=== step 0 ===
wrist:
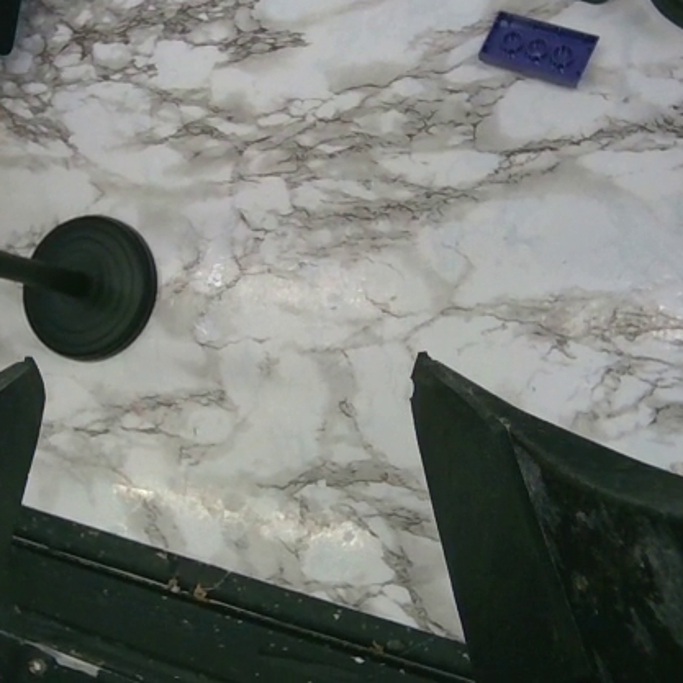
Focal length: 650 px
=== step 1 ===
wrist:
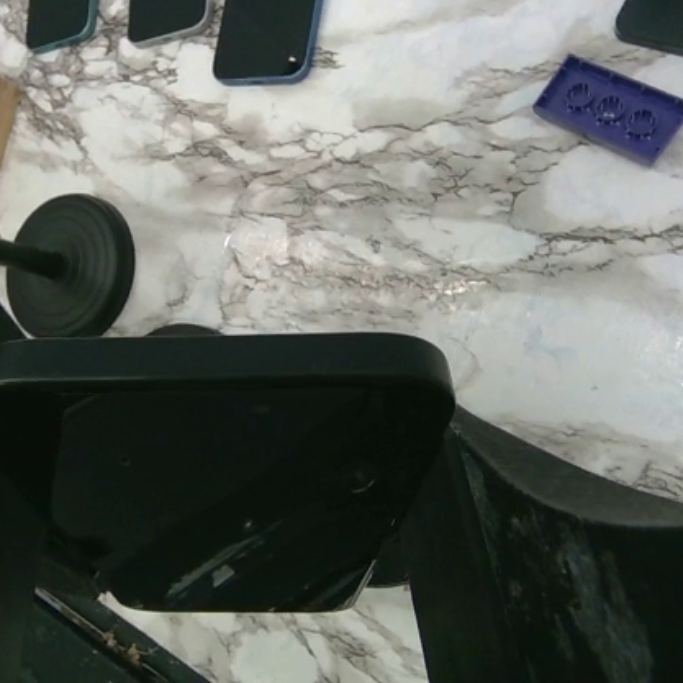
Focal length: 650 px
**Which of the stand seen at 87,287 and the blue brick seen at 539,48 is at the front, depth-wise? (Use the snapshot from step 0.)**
blue brick

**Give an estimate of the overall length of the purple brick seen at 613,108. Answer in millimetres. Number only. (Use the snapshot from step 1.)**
64

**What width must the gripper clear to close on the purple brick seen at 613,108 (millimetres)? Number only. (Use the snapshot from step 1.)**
36

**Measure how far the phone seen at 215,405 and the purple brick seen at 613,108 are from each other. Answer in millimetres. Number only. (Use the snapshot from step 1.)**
313

